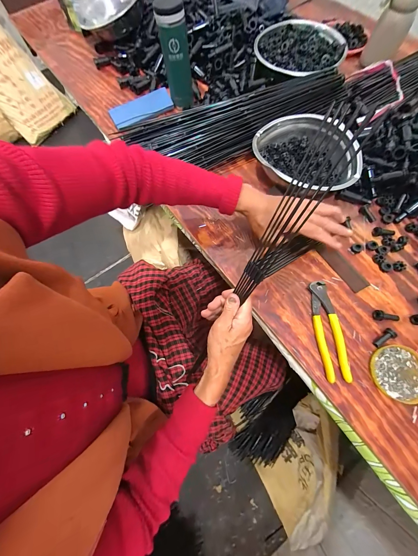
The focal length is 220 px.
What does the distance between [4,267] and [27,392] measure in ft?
0.312

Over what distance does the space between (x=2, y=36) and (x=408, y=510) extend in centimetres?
316.5

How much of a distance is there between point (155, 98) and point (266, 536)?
154.1 cm

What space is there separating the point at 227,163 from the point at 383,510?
3.779 ft

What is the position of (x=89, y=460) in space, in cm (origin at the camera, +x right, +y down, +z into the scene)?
(-10.3, 15.7, 19.0)

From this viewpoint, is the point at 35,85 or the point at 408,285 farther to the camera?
the point at 35,85

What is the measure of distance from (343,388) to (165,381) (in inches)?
12.70

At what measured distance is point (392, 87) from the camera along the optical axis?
535 millimetres

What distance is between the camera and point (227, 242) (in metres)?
0.453

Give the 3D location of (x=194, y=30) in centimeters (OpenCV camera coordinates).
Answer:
(-3.9, -68.3, 60.8)

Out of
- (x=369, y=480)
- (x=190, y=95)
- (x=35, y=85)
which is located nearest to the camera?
(x=190, y=95)

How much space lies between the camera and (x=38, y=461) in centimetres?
15.9

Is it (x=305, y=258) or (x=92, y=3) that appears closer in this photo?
(x=305, y=258)

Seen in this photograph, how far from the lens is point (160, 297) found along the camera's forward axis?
546 mm

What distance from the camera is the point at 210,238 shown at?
0.457m

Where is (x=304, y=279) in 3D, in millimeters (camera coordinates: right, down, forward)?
(180, 3, 418)

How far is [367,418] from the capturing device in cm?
33.8

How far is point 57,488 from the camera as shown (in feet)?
0.519

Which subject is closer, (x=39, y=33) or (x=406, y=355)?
(x=406, y=355)

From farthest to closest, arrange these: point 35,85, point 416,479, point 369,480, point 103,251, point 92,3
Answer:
point 35,85
point 103,251
point 369,480
point 92,3
point 416,479

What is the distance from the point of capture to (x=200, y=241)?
1.499 feet

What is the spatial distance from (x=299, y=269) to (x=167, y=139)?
421mm

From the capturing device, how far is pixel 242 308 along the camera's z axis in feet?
1.169
